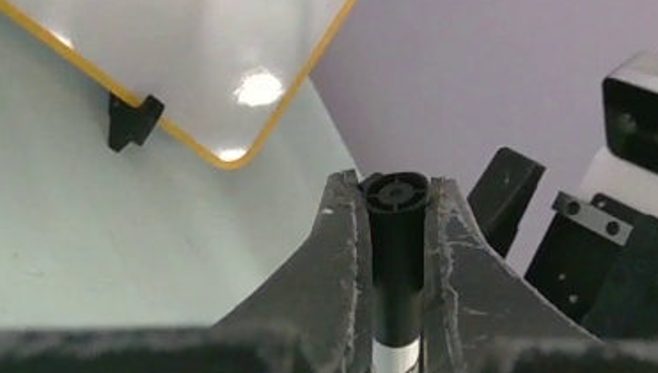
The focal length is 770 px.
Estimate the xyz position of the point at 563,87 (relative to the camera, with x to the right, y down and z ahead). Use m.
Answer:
(0.259, -0.108, 0.815)

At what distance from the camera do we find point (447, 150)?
0.871 meters

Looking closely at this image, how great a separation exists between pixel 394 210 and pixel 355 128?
786 millimetres

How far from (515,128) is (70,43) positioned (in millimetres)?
527

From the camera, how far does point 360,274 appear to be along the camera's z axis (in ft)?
0.323

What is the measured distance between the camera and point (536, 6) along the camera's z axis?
2.676 feet

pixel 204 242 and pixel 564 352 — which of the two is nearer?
pixel 564 352

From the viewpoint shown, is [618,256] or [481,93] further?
[481,93]

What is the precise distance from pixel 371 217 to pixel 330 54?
0.803 meters

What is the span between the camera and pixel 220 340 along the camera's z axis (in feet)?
0.119

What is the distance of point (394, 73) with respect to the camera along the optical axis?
88.3 cm

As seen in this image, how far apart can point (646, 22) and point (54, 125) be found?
60.8cm

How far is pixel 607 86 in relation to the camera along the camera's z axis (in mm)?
295

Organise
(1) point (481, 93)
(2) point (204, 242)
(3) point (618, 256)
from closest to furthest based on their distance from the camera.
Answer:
(3) point (618, 256) < (2) point (204, 242) < (1) point (481, 93)

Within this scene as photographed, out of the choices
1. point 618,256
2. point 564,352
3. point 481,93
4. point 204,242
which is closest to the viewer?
point 564,352

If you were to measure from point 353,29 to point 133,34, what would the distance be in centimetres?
45.3

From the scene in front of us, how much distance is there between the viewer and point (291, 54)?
556 millimetres

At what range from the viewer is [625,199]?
0.306 metres

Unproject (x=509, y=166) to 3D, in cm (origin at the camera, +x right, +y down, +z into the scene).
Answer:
(7.7, -0.9, 31.8)

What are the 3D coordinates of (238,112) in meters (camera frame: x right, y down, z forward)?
(-0.062, -0.052, 0.542)

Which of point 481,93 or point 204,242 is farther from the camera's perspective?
point 481,93

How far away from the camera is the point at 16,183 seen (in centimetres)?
40.8

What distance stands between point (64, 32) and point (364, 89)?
48.8 centimetres
